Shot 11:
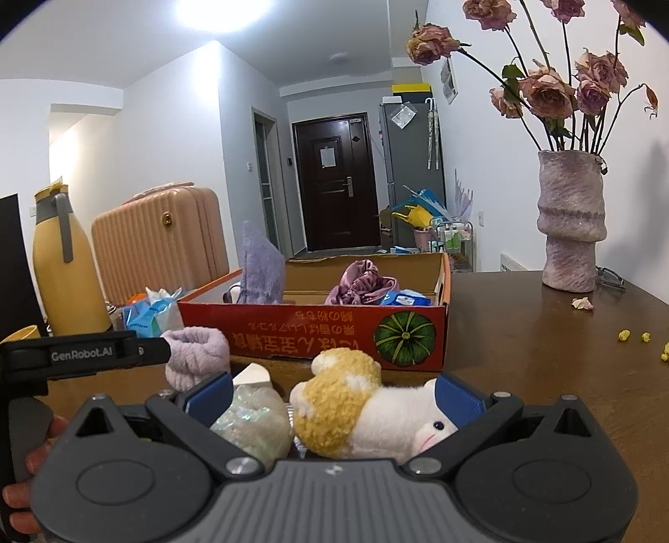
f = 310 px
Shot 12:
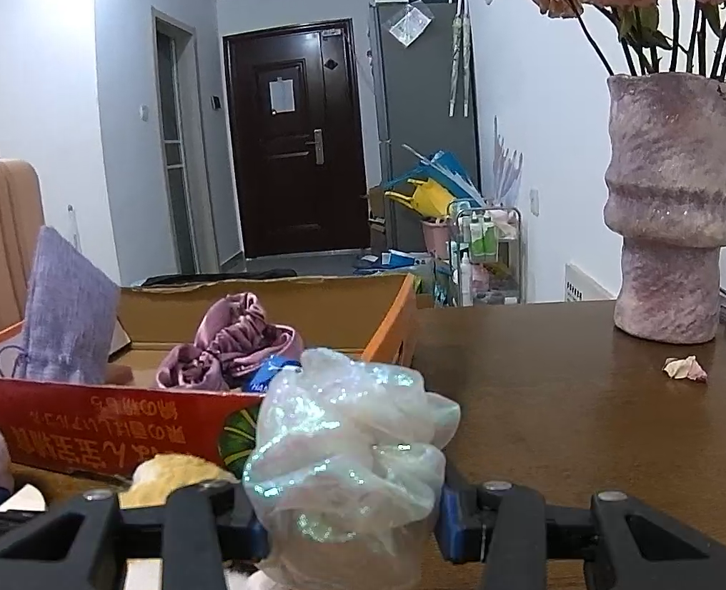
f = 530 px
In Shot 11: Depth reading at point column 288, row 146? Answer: 4.23 m
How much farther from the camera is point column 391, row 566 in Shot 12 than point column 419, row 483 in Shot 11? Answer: 0.05 m
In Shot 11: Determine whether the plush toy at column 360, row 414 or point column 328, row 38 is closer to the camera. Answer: The plush toy at column 360, row 414
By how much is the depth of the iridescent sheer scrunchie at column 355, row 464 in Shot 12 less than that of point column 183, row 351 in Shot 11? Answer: 0.18 m
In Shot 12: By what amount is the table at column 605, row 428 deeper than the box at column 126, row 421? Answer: 0.05 m
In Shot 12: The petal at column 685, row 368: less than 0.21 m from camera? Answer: No
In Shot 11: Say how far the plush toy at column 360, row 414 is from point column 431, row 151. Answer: 3.00 m
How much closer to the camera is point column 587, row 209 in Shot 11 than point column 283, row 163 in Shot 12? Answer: 4.29 m
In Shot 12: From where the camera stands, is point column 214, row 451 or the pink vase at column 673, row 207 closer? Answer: Point column 214, row 451
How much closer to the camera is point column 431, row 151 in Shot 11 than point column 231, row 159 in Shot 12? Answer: 2.01 m
